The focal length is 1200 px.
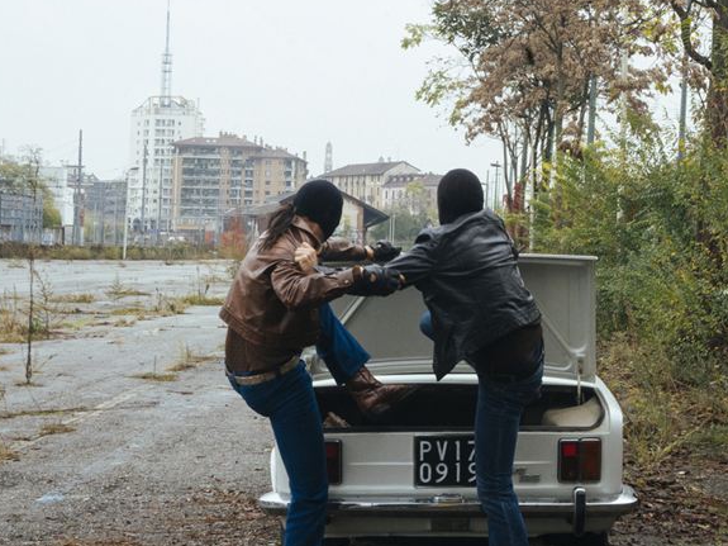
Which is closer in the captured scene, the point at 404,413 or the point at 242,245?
the point at 404,413

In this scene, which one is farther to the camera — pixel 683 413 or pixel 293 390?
pixel 683 413

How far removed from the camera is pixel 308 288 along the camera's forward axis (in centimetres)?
461

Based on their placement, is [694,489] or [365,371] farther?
[694,489]

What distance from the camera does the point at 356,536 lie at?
17.7ft

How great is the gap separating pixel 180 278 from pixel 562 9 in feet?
84.8

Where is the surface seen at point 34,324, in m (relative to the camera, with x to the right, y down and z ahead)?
(-5.51, 0.88, 20.46)

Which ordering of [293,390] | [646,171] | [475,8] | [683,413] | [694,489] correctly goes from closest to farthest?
[293,390] < [694,489] < [683,413] < [646,171] < [475,8]

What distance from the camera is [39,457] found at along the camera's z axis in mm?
9573

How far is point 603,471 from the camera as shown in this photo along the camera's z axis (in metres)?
5.35

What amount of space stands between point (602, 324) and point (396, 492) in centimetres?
1216

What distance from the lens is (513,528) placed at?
5.00 metres

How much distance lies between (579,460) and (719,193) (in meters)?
6.94

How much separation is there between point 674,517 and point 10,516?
4.12m

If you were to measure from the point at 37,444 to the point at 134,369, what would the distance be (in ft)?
20.0

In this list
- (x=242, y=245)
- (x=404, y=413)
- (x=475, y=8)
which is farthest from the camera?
(x=242, y=245)

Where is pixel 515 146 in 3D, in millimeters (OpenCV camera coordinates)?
(5945, -4948, 46552)

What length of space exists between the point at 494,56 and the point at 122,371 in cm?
2095

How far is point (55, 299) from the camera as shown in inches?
1189

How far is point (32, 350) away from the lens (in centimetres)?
1849

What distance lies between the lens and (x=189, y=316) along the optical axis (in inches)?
1088

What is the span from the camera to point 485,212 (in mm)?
5008

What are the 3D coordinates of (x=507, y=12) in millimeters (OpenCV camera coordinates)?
(3954, -7193, 32952)
